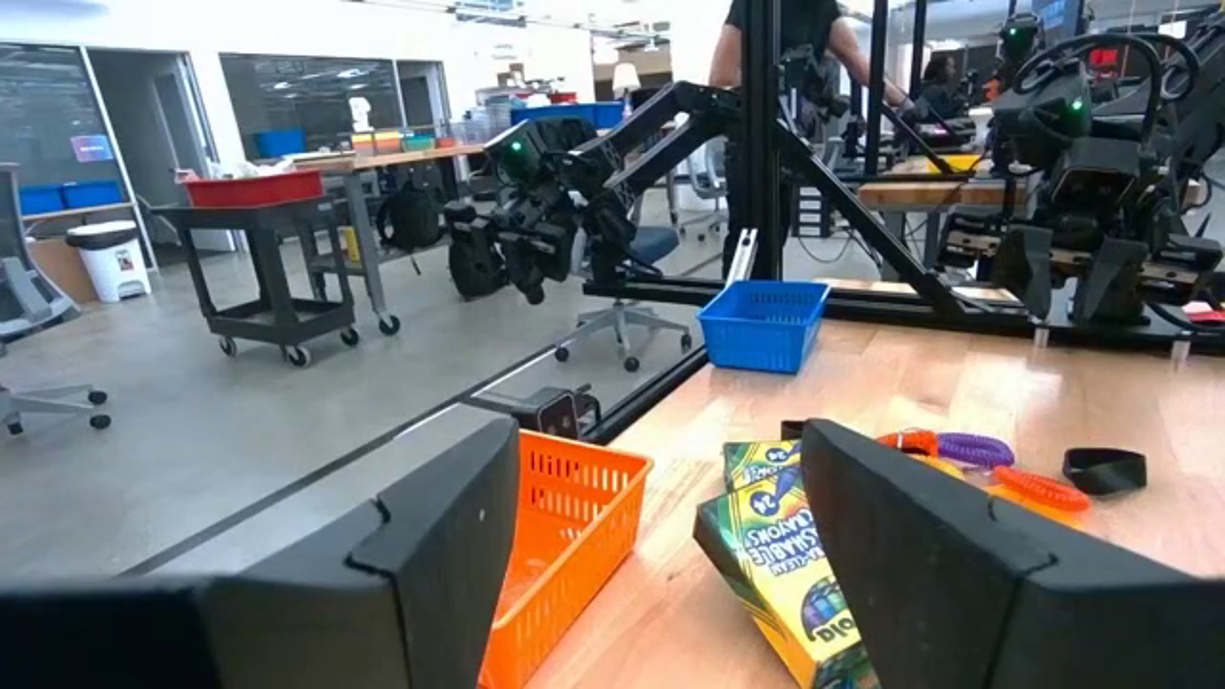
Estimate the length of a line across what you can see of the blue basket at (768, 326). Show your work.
Actual span ≈ 11.2 cm
Opposite edges: (699, 321), (815, 329)
Span in pixels = sqrt((815 - 699)^2 + (329 - 321)^2) = 116 px
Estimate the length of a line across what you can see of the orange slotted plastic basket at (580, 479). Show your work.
Actual span ≈ 11.9 cm
Opposite edges: (552, 648), (587, 444)
Span in pixels = sqrt((587 - 552)^2 + (648 - 444)^2) = 207 px
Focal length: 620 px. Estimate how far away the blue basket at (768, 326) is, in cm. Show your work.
Depth = focal length * actual span / span in pixels = 620 * 11.2 / 116 = 59.9 cm
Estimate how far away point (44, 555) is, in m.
1.82
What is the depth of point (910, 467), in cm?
8.2
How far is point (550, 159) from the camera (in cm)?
87.6
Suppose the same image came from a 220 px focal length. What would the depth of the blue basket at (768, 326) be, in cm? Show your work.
Depth = focal length * actual span / span in pixels = 220 * 11.2 / 116 = 21.2 cm
